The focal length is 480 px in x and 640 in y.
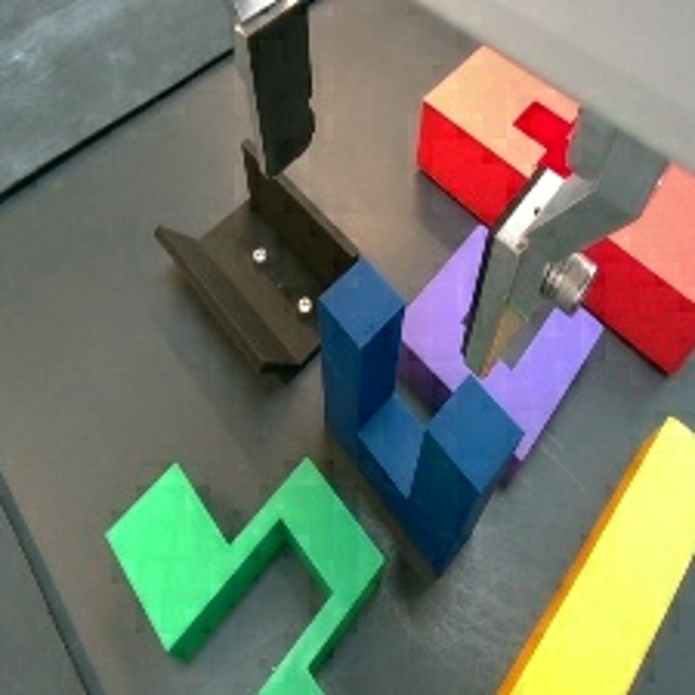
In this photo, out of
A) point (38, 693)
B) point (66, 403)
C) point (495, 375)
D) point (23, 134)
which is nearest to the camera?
point (38, 693)

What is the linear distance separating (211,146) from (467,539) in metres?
0.33

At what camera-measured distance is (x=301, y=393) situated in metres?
0.32

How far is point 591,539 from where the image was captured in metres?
0.27

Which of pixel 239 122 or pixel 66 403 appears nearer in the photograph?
pixel 66 403

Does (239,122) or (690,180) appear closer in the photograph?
(690,180)

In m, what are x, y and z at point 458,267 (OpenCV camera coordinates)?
(0.077, -0.042, 0.332)

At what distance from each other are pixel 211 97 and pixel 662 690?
0.48 metres

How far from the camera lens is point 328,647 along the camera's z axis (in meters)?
0.24

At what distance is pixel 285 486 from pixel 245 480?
4.4 cm

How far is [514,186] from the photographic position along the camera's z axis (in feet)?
1.14

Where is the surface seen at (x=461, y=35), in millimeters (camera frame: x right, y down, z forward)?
(122, -251, 508)

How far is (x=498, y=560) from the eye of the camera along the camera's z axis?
0.28 m

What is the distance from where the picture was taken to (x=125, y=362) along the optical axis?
0.33 m

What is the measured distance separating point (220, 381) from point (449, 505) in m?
0.17

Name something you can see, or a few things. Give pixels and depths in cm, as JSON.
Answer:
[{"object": "upright blue U-shaped block", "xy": [393, 406], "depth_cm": 28.0}, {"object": "fixture", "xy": [257, 276], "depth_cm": 35.8}]

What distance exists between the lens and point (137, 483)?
0.976 feet

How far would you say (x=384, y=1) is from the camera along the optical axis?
1.754 feet
